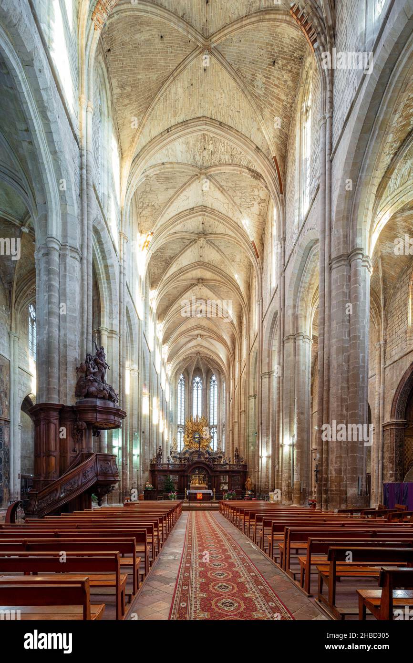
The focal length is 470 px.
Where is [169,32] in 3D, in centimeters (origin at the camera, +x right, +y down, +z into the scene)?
(-144, -1146, 1811)

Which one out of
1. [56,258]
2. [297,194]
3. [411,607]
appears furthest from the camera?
[297,194]

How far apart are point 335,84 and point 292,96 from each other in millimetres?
6042

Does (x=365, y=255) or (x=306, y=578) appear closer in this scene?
(x=306, y=578)

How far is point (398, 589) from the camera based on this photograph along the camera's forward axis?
357 cm

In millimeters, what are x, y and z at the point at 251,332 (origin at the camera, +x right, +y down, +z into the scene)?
(3188, 85, 33750)

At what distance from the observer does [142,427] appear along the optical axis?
97.2ft

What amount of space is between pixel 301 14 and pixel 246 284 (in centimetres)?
2104

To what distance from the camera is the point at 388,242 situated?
67.0ft

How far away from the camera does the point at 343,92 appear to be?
13.2m

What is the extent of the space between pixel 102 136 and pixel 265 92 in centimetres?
733

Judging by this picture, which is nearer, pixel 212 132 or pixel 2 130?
pixel 2 130

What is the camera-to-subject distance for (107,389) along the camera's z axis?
40.5 feet

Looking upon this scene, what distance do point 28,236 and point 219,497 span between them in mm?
22114

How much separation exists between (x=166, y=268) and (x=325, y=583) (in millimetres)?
30488

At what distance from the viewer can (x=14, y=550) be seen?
4352 millimetres

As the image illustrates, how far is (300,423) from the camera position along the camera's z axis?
18.6 meters

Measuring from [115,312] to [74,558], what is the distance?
52.1 feet

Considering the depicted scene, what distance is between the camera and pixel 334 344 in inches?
502

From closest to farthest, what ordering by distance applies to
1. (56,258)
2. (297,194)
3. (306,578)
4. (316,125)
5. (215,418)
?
(306,578), (56,258), (316,125), (297,194), (215,418)

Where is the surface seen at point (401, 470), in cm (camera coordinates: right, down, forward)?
(880, 627, 2128)

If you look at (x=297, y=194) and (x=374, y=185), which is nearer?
(x=374, y=185)

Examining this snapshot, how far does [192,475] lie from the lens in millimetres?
32875
